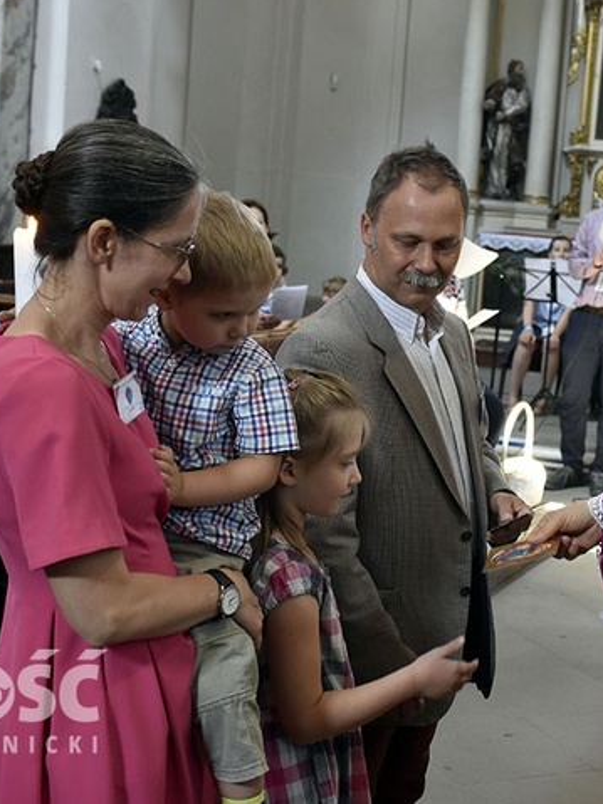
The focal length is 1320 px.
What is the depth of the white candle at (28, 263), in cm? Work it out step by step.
Opposite edges: (25, 215), (28, 301)
Physical size ~ 16.5 cm
Apparent size = sqrt((28 - 25)**2 + (301 - 215)**2) = 86 px
Depth = focal length * physical size / apparent size = 1320 * 16.5 / 86 = 253.3 cm
